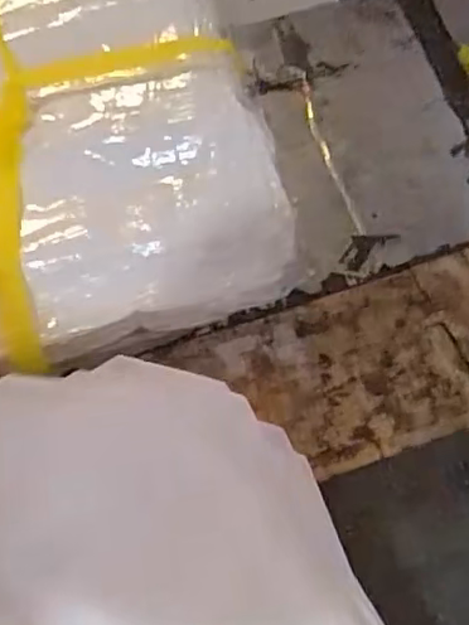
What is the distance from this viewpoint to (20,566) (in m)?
0.412

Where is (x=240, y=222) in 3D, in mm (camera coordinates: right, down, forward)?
(5, -71, 586)

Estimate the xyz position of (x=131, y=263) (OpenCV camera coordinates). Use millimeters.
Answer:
(-78, -37, 577)

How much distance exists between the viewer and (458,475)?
0.596 meters

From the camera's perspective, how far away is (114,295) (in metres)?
0.571

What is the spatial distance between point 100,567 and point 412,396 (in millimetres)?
326

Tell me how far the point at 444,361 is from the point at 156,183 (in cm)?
28.4

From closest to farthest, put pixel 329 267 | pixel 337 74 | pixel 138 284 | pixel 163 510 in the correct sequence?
pixel 163 510, pixel 138 284, pixel 329 267, pixel 337 74

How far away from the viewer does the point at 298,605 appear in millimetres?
347

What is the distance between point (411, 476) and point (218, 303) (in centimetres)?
21.0

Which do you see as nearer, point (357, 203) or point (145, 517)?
point (145, 517)

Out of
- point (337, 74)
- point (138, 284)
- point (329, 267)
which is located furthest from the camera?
point (337, 74)

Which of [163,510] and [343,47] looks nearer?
[163,510]

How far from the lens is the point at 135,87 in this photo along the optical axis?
60.7 centimetres

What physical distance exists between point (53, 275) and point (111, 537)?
241mm

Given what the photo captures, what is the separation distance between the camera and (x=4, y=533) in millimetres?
412

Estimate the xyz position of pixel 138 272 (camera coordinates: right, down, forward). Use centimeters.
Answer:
(-7.3, -3.0, 57.6)

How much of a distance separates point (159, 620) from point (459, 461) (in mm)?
313

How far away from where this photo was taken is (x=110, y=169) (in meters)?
0.589

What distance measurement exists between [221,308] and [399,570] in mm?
249

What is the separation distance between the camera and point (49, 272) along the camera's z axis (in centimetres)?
56.9

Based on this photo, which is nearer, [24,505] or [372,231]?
[24,505]

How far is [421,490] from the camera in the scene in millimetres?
595
